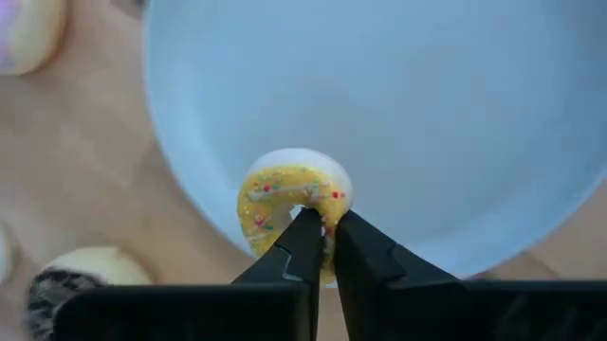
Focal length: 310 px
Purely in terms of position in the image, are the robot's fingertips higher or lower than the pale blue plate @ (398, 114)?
lower
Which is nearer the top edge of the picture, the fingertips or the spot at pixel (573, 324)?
the fingertips
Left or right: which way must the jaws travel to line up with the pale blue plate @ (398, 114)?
right
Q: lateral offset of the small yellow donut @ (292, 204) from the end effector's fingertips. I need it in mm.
left by 13 millimetres
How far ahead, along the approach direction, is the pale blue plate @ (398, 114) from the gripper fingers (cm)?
4.5 centimetres
